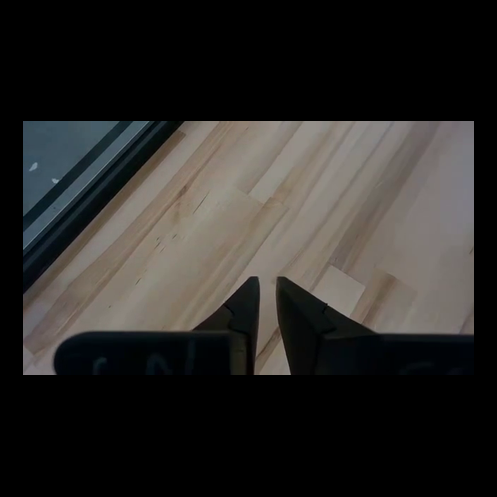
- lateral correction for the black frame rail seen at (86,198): left
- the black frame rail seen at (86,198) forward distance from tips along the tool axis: 159 millimetres
